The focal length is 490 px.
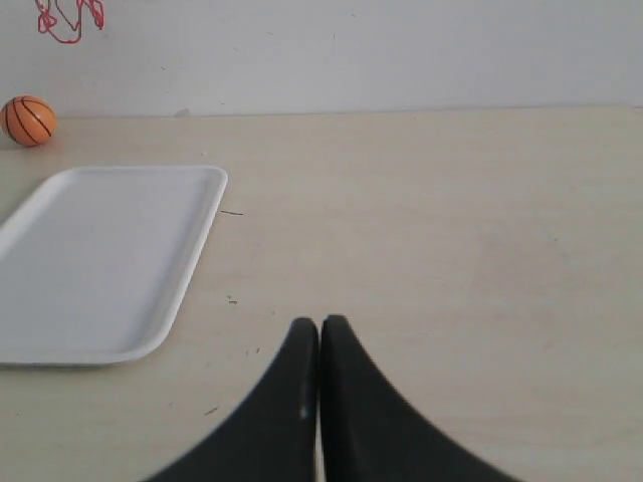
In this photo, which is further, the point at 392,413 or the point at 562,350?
the point at 562,350

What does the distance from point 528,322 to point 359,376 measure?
11.89 inches

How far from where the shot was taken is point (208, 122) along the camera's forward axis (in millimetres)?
662

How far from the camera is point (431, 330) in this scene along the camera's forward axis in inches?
13.78

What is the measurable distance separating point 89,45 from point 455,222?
501mm

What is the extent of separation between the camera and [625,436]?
0.926 ft

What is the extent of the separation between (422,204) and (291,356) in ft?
1.313

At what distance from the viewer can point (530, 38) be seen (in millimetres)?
597

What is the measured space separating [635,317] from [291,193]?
12.22 inches

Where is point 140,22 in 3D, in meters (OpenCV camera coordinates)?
(-0.220, -0.243, 0.610)

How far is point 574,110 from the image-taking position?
2.124 ft

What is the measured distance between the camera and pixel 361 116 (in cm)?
65.7

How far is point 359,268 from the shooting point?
40.6 centimetres

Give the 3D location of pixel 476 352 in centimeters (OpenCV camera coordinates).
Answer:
(10.5, 8.8, 33.3)

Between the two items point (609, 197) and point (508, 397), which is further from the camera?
point (609, 197)

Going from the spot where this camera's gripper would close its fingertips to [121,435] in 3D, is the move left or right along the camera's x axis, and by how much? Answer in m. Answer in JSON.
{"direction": "left", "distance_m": 0.119}

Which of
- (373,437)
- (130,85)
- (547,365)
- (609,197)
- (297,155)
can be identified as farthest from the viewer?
(130,85)

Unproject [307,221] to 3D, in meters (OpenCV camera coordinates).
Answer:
(-0.012, 0.000, 0.464)

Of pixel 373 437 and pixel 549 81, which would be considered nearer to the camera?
pixel 373 437

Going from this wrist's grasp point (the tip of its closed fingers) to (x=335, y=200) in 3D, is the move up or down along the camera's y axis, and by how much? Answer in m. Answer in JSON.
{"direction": "up", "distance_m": 0.055}

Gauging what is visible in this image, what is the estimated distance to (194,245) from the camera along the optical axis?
17.14 inches

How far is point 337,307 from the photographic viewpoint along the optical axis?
14.61 inches

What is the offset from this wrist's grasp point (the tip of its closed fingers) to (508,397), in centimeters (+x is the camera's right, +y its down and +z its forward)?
(11.4, 7.4, 18.6)

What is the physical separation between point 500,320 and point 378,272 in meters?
0.098

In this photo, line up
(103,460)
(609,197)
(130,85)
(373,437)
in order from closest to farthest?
(373,437) → (103,460) → (609,197) → (130,85)

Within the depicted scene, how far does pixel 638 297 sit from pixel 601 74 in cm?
36.3

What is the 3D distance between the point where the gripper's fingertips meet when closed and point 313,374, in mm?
29
